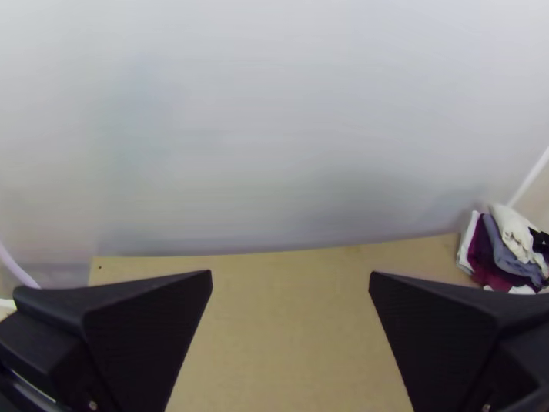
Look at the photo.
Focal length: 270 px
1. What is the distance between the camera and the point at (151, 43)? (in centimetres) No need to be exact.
Looks like 27 cm.
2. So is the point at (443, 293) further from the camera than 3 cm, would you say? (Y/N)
Y.
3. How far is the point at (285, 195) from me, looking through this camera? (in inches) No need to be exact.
21 in or so.
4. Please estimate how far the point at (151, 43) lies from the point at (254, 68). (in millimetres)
Straight line: 146 mm.
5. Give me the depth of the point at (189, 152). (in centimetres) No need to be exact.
That's 41 cm.
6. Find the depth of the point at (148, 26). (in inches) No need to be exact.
About 10 in from the camera.
